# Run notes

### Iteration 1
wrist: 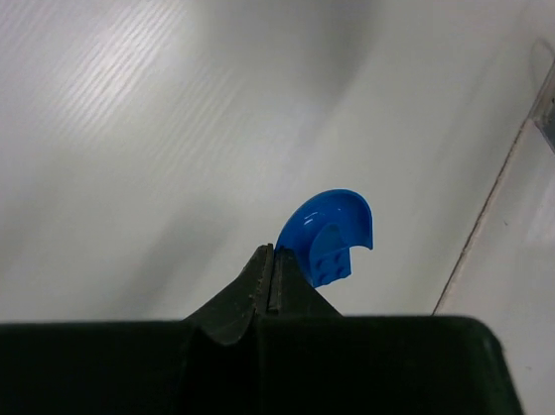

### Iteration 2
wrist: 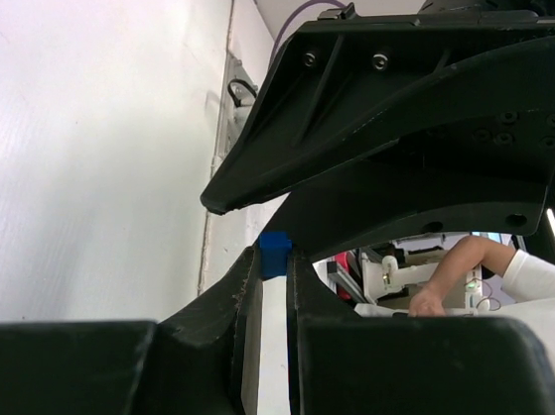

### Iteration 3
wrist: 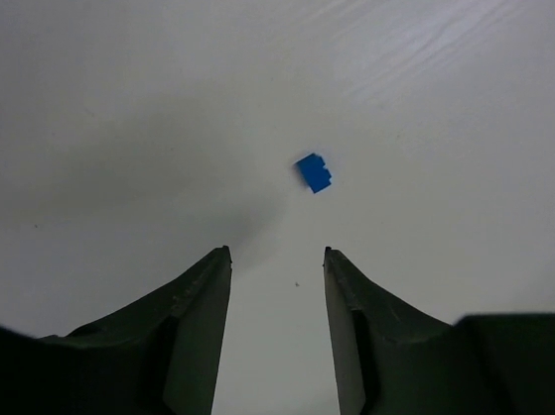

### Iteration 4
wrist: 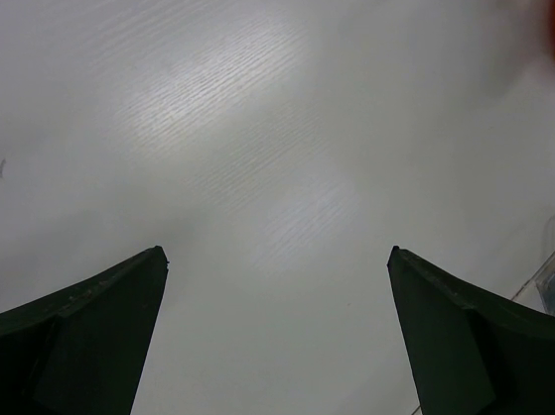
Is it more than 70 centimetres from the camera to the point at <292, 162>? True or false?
False.
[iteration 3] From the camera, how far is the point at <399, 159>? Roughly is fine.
~19 centimetres.
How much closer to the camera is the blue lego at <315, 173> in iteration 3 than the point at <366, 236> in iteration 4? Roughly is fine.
21 centimetres.
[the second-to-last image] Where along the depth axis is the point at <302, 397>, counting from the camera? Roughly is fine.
~30 centimetres.
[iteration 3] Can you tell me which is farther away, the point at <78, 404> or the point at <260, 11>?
The point at <260, 11>.
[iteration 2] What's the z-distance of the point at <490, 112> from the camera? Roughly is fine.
~12 centimetres.
